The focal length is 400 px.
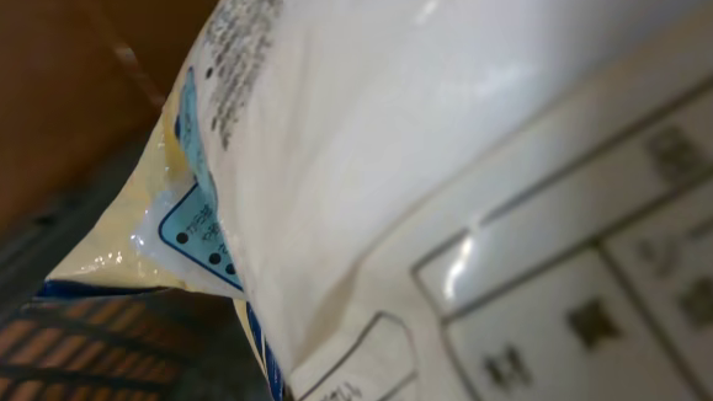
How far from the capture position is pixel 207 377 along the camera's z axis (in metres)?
0.407

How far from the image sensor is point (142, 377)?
1.227ft

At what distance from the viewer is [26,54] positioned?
0.269m

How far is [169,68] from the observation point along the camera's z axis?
0.326 meters

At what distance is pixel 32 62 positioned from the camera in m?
0.274

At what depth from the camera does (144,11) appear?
0.295 metres

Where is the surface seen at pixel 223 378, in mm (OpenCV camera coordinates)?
(-134, 180, 407)

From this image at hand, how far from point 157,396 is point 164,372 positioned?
28 millimetres

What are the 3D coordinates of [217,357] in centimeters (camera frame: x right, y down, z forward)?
(-14.3, 16.2, 41.5)

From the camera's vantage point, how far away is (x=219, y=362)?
1.356 feet

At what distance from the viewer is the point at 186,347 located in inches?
15.93

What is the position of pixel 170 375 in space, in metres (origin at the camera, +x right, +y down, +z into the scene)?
(-0.186, 0.176, 0.404)

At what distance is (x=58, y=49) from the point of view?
0.279 metres
